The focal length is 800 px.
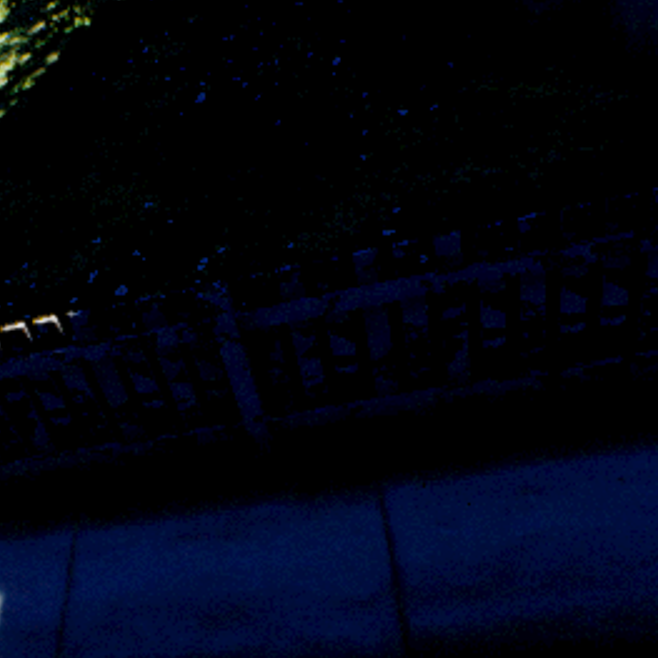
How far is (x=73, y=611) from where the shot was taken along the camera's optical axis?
4.10 m

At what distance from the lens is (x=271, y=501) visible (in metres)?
4.52

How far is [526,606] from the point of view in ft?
12.7

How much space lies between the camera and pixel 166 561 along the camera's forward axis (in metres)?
4.29

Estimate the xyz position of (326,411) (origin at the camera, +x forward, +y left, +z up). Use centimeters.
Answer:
(473, 5, -49)

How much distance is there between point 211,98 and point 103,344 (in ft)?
18.6

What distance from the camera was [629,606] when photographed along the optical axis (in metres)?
3.84

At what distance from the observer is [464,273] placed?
4220mm

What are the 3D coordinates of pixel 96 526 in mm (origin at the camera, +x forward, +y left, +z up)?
(4539, 1394, -1187)

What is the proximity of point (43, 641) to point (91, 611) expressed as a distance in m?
0.29

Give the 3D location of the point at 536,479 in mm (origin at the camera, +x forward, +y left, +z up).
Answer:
(4425, -1010, -790)

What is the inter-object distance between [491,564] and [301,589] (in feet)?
3.02

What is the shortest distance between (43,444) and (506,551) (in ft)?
8.84

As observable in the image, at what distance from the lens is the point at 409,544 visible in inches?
166

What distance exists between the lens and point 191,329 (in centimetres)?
423

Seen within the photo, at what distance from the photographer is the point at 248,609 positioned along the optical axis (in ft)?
13.2
